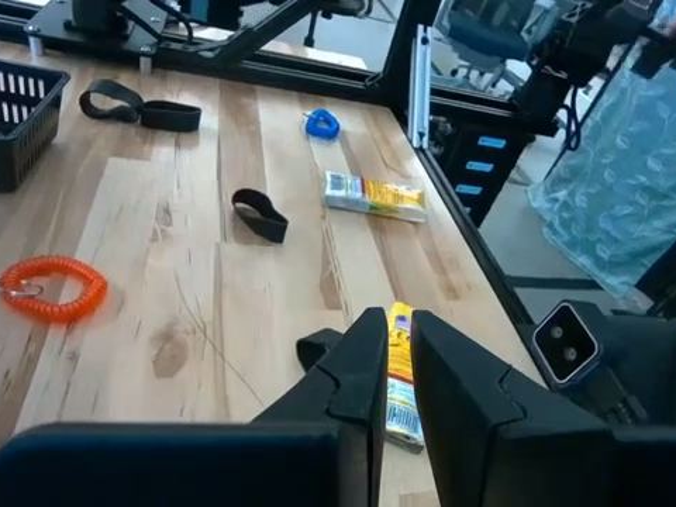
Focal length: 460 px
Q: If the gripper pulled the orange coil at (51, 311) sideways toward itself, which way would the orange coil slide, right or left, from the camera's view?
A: right
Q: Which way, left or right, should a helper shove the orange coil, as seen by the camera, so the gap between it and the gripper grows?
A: left
